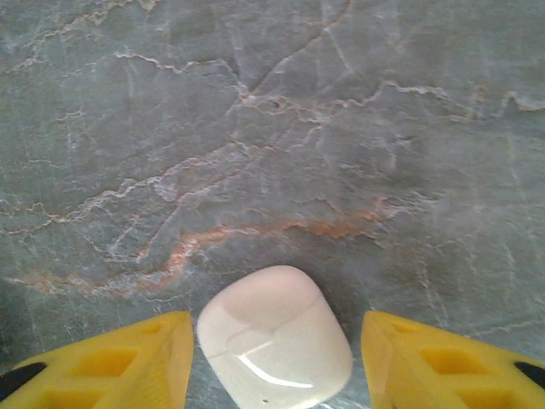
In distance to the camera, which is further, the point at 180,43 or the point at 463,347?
the point at 180,43

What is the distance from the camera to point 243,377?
0.108m

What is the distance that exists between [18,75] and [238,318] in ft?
0.467

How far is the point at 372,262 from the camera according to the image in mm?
109

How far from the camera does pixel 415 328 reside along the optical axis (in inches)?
3.07

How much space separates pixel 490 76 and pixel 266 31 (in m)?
0.071

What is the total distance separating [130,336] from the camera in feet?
0.245

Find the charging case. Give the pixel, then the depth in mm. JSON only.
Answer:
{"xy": [274, 341], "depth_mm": 102}

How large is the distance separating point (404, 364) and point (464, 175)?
0.061m

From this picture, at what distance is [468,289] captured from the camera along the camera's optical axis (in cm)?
10.2

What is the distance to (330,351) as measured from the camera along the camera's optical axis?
99 millimetres

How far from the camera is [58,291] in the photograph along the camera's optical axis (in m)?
0.150

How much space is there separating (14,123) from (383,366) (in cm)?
17.5

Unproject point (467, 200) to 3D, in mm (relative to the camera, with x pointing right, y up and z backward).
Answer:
(58, 0, -100)

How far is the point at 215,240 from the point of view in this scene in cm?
12.5

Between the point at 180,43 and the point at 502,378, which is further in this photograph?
the point at 180,43

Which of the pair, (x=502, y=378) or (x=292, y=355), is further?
(x=292, y=355)

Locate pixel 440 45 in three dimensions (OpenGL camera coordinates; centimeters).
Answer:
(4.9, 4.6, -9.8)
